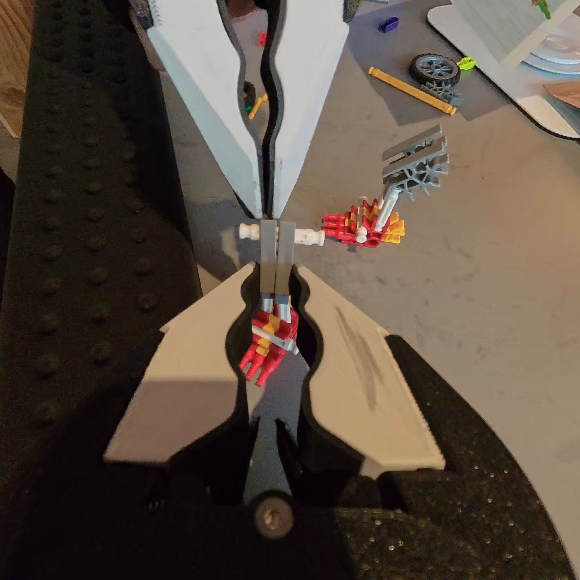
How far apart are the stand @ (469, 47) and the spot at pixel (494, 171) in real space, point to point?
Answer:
0.173 m.
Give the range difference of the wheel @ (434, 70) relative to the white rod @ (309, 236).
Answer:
0.189 m.
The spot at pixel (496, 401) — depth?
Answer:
0.175 m.
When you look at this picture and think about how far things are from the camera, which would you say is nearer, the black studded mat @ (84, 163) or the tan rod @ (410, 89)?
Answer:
The black studded mat.
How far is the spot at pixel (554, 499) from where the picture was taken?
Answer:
0.154 m.
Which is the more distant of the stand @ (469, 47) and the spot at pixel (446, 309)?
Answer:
The stand @ (469, 47).
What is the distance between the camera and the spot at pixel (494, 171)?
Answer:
0.264 m.
